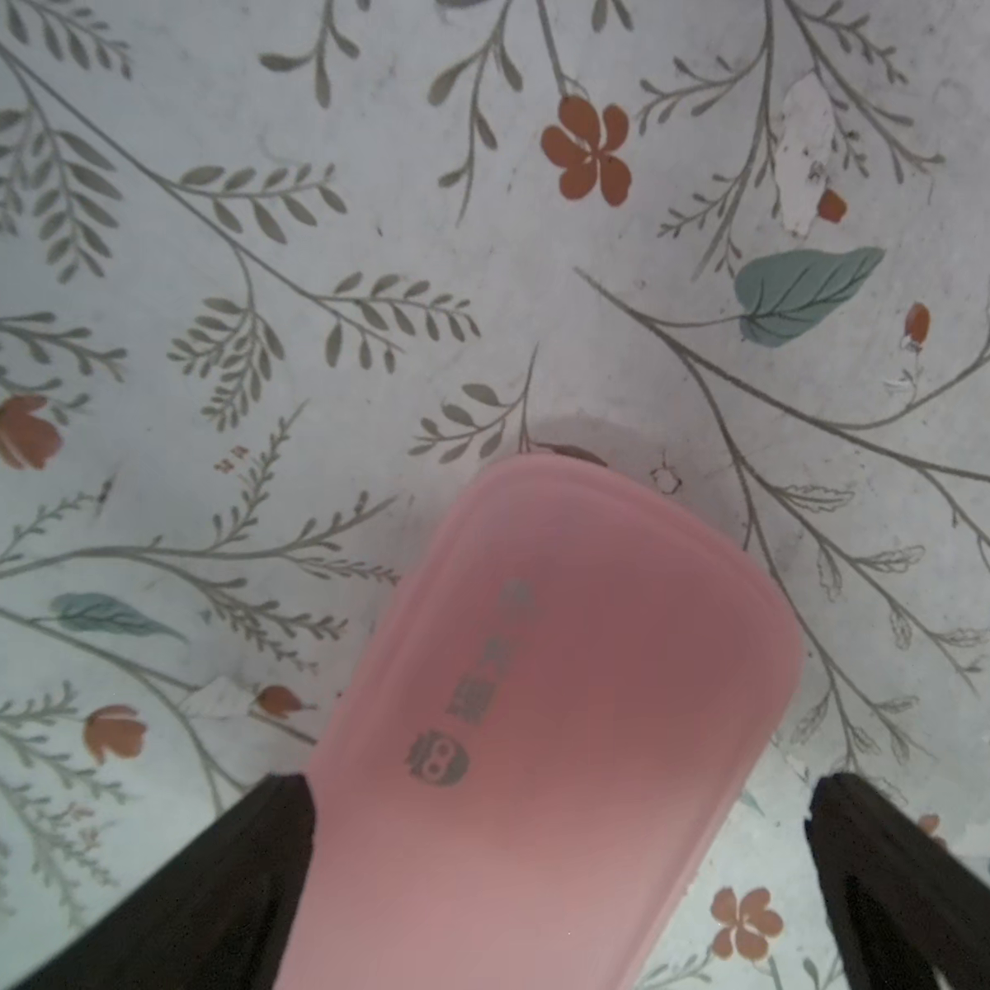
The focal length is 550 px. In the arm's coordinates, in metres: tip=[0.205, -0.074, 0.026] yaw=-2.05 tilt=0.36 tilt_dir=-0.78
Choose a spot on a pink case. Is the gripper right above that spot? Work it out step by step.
Pink case: pixel (562, 706)
Where the gripper would land: (567, 736)
Offset right in the image ~ -0.002 m
Offset up in the image ~ 0.006 m
Image right, in the arm's axes = (cos(yaw), sin(yaw)) = (cos(-2.05), sin(-2.05)) = (-0.461, -0.887)
Image up, in the arm's axes = (-sin(yaw), cos(yaw)) = (0.887, -0.461)
Move = offset right * image right + offset up * image up = -0.002 * (-0.461, -0.887) + 0.006 * (0.887, -0.461) = (0.006, -0.001) m
Target = tip + move = (0.205, -0.074) + (0.006, -0.001) = (0.211, -0.075) m
Length of the move = sqrt(0.006**2 + (-0.001)**2) = 0.006 m
Lined up (within 0.02 m)? 0.006 < 0.02, so yes
